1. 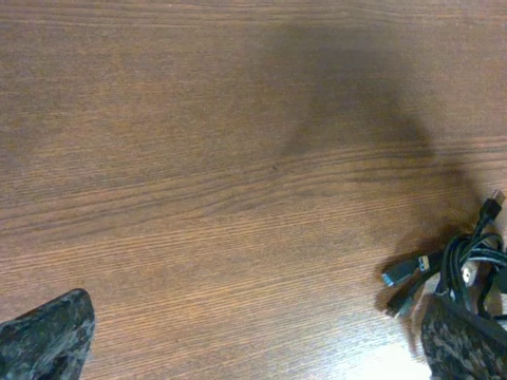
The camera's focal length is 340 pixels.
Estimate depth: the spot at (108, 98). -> 27.8 cm, roughly.
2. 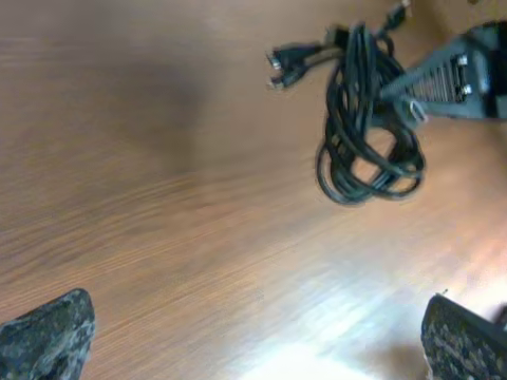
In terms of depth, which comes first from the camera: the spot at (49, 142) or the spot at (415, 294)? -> The spot at (49, 142) sits closer.
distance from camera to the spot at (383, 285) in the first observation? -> Somewhere near 29.6 cm.
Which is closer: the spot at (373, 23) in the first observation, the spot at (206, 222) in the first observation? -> The spot at (206, 222) in the first observation is nearer.
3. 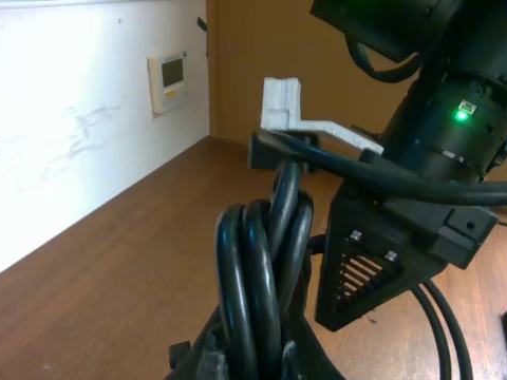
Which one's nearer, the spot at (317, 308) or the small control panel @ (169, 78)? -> Looks like the spot at (317, 308).
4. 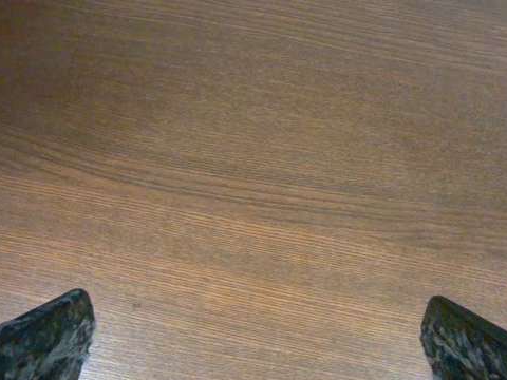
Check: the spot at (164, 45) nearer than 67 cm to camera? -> Yes.
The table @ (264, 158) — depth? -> The depth is 30.3 cm.
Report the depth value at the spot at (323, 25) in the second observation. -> I'd say 55.8 cm.
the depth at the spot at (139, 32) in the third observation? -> I'd say 68.6 cm.
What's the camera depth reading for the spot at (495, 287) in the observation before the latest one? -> 55.8 cm.
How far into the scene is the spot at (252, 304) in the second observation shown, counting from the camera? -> It's 33.2 cm away.
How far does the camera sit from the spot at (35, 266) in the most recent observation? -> 29.3 cm.
